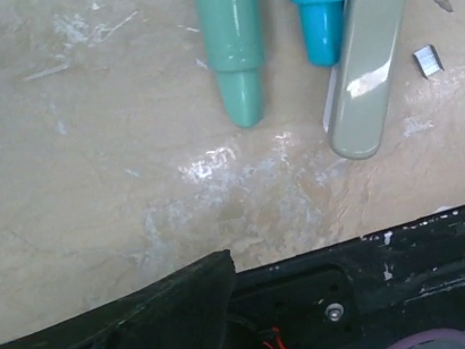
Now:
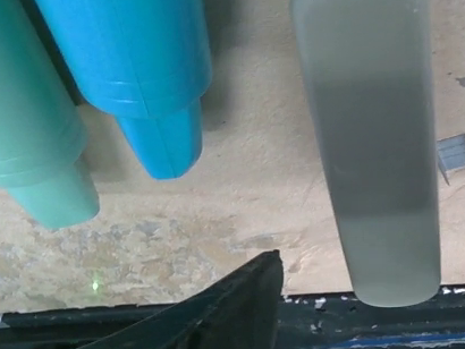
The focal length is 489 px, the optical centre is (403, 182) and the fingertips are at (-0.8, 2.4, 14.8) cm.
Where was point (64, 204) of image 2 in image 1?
[246, 105]
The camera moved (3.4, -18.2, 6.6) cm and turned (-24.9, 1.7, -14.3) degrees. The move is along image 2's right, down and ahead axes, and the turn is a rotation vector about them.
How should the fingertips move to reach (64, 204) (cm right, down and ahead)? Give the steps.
Match in image 1: (246, 105)
Lens distortion: small
Corrected for the turn = (246, 105) rotated by (24.9, -1.7, 14.3) degrees = (254, -197)
Parallax in y = -197 − 204 = -401 px
Pixels from centre = -197 − 182 = -379 px
Depth = (focal length × move down − pixels from centre × move ahead) ÷ parallax = (489 × (-18.2) − (-379) × 6.6) ÷ (-401) = (-8899.8 − (-2501.4)) ÷ (-401) = -6398.4 ÷ (-401) = 16.0 cm
Right of the camera ≈ -11.3 cm
Down from the camera ≈ 0.7 cm
Offset = (right, down, depth) − fingertips = (-11.3, 0.7, 16.0) − (-0.8, 2.4, 14.8) = (-10.5, -1.7, 1.2) cm
If I closed now, would that point be between the fingertips? no
